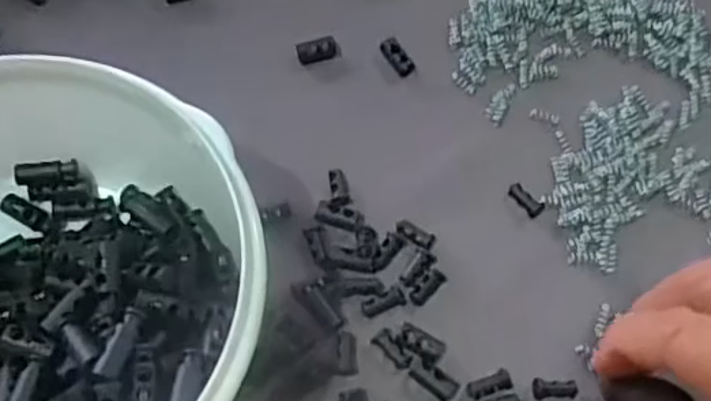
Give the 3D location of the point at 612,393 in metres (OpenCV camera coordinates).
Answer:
(0.088, 0.066, 0.259)

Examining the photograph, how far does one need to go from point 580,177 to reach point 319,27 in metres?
0.143

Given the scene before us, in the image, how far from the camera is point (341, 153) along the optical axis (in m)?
0.340

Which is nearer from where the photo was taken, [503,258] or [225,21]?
[503,258]

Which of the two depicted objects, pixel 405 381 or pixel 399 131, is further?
pixel 399 131

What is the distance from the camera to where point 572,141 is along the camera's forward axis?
34.8 centimetres

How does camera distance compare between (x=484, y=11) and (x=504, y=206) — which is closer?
(x=504, y=206)

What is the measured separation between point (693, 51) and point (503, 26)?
93 mm

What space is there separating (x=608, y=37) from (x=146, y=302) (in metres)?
0.253

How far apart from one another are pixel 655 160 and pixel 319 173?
153mm

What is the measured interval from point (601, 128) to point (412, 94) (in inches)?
3.48

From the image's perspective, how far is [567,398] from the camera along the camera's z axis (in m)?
0.300

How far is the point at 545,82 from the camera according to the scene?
0.362 m

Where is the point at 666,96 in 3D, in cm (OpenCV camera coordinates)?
(14.8, -4.9, 36.1)

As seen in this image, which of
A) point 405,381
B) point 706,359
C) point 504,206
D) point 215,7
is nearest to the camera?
point 706,359

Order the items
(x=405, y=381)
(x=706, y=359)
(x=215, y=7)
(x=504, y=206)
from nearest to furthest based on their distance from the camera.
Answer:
(x=706, y=359), (x=405, y=381), (x=504, y=206), (x=215, y=7)

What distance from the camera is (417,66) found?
0.362 meters

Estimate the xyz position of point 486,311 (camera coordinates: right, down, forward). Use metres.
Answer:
(0.055, 0.046, 0.317)

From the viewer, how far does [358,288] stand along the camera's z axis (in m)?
0.311

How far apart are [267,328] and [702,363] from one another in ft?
0.520

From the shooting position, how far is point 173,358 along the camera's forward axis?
25.0cm

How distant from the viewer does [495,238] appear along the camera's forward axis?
0.330 metres

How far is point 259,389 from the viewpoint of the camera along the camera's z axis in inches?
11.57
